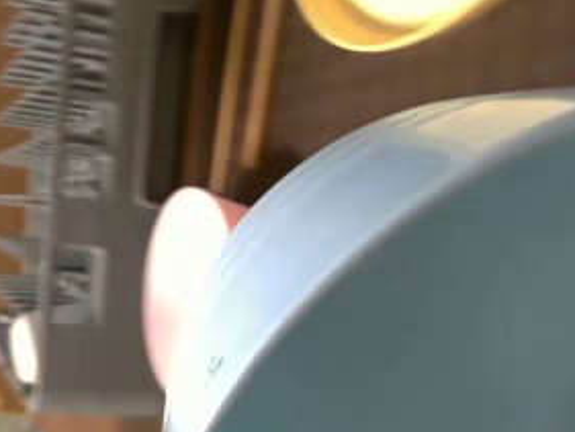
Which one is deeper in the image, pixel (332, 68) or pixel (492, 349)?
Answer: Pixel (332, 68)
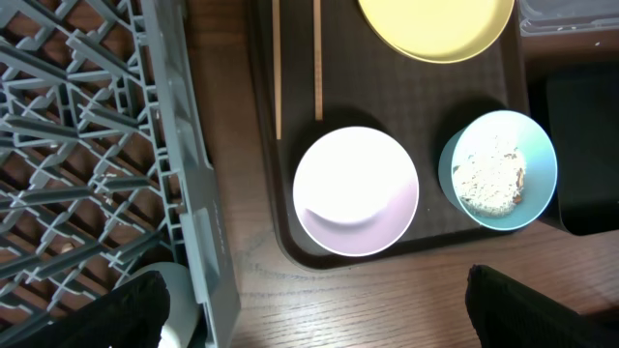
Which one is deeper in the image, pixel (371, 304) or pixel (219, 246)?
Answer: Pixel (371, 304)
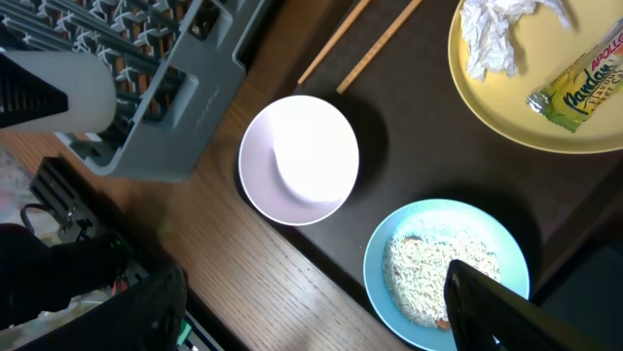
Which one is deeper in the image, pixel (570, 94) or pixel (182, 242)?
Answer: Pixel (182, 242)
